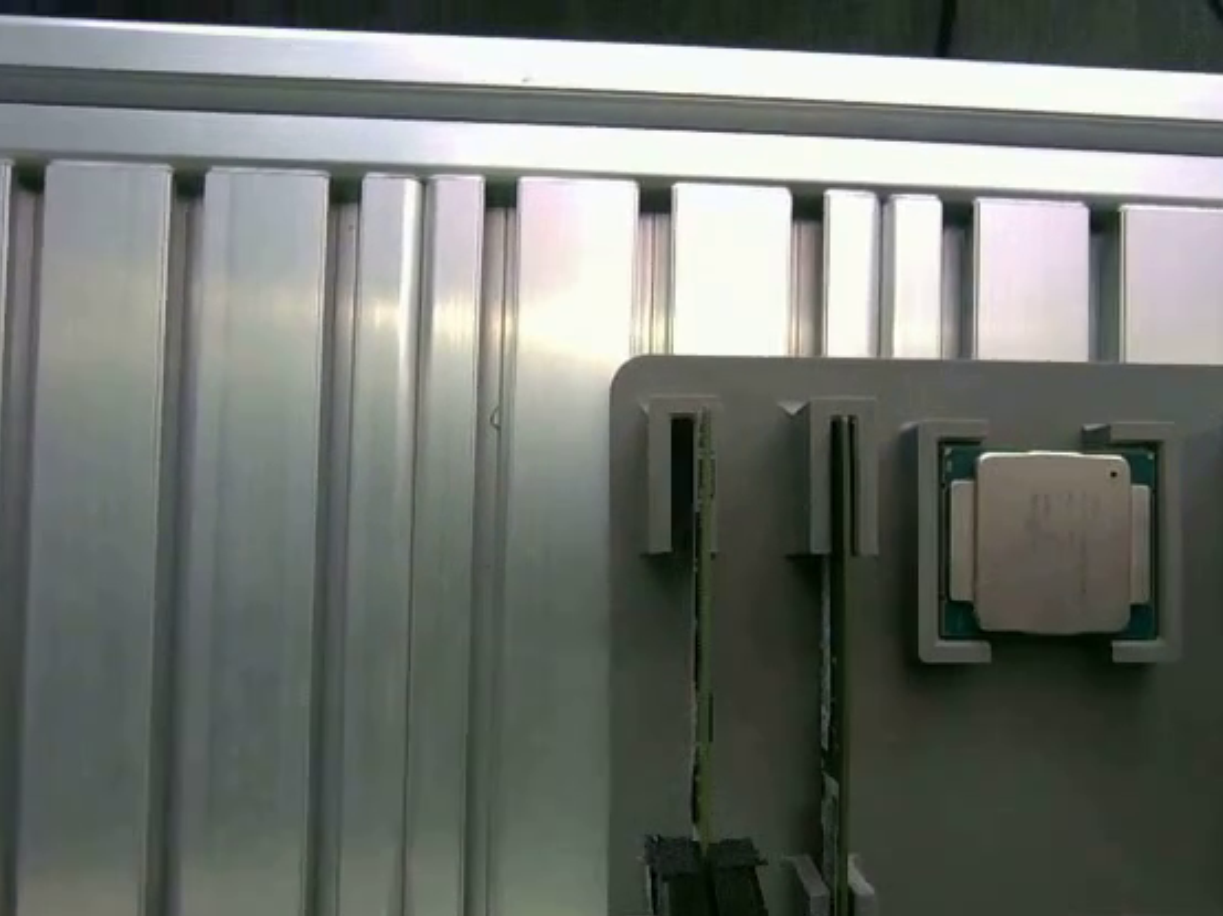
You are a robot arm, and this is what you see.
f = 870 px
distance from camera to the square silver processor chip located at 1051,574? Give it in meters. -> The camera is 0.202 meters from the square silver processor chip located at 1051,574.
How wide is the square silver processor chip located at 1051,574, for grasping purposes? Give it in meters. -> roughly 0.038 meters
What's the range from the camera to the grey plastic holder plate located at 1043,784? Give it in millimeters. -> Estimated at 215 millimeters.
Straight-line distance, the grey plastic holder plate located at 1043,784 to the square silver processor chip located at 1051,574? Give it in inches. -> That's roughly 2.1 inches.
